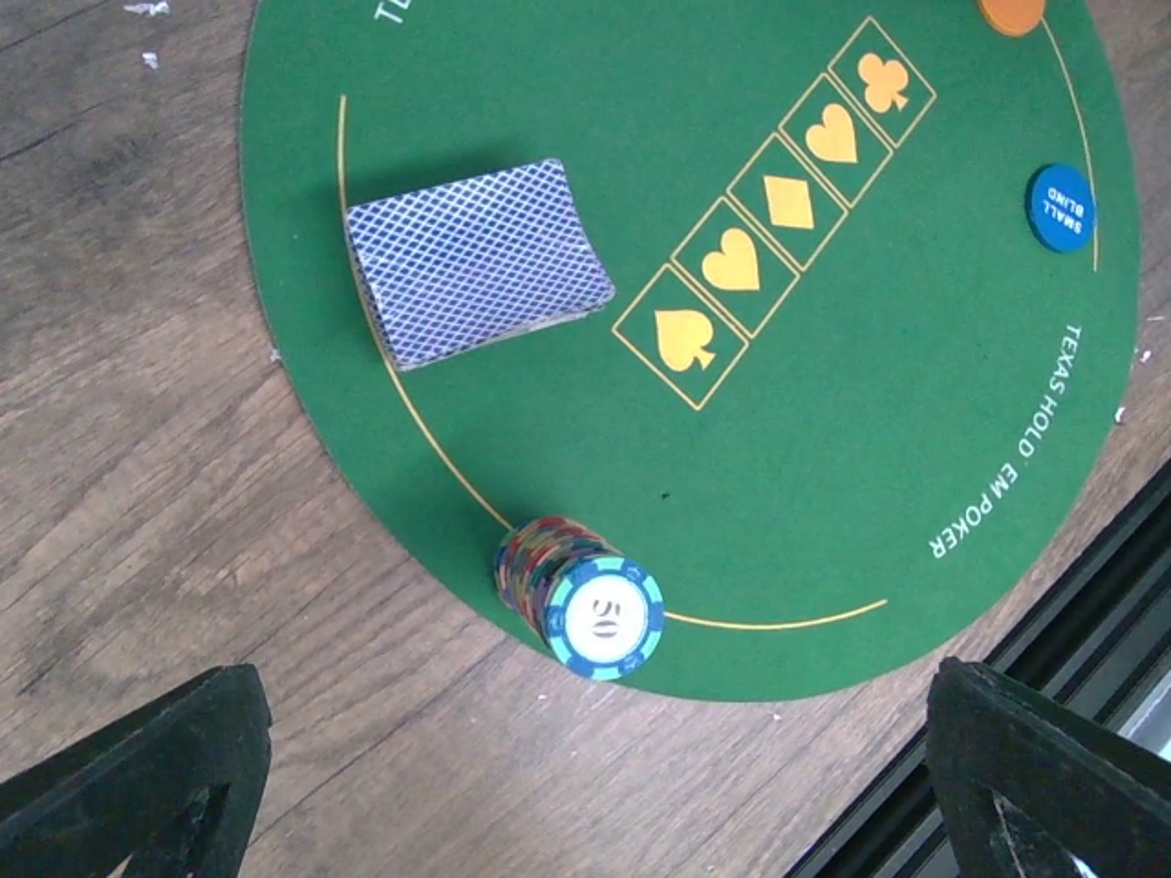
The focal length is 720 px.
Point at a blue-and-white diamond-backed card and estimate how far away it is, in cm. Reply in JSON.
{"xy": [478, 260], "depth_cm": 27.3}
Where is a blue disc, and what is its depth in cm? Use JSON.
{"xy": [1063, 214], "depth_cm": 40.4}
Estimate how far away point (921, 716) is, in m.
0.373
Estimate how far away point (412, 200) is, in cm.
26.3
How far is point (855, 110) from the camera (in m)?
0.364
